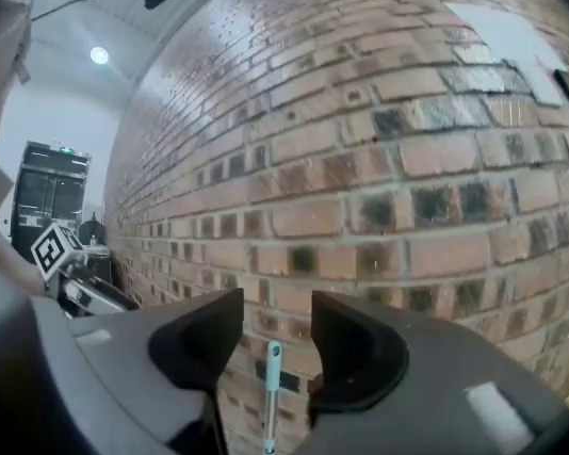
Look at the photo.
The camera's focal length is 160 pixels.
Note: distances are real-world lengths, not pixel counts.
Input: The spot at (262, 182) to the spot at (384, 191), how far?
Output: The distance separating the spot at (262, 182) and the spot at (384, 191) is roughly 8 inches.
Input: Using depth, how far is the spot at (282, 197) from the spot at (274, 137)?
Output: The spot at (282, 197) and the spot at (274, 137) sit about 5 inches from each other.
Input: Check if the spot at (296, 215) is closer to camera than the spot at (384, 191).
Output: No
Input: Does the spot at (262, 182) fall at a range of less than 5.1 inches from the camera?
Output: No
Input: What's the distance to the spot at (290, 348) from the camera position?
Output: The spot at (290, 348) has a depth from the camera of 10 inches.
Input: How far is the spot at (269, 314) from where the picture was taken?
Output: In this image, the depth of the spot at (269, 314) is roughly 11 inches.
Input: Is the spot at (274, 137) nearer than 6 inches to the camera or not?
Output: No
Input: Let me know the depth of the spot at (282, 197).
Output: Measured from the camera, the spot at (282, 197) is 10 inches away.
